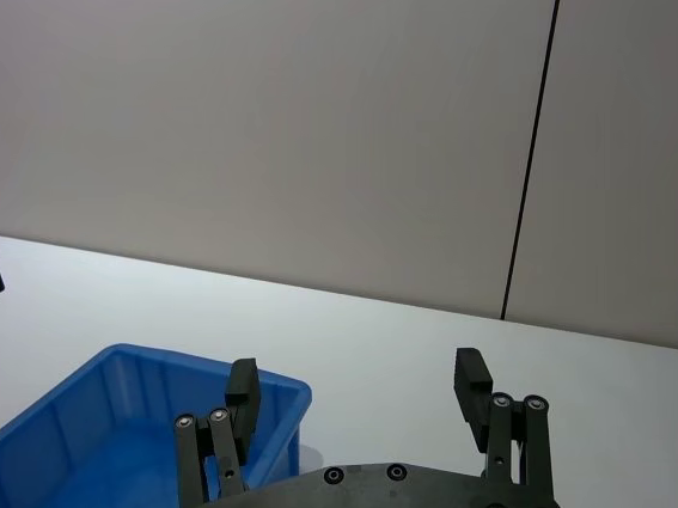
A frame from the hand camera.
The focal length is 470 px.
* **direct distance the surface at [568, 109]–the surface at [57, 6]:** 61 centimeters
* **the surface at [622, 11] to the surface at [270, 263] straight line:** 47 centimeters
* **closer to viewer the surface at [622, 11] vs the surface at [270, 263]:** The surface at [622, 11]
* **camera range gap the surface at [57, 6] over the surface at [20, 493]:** 27 centimeters
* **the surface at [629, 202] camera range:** 47 centimeters
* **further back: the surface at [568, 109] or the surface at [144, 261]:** The surface at [144, 261]
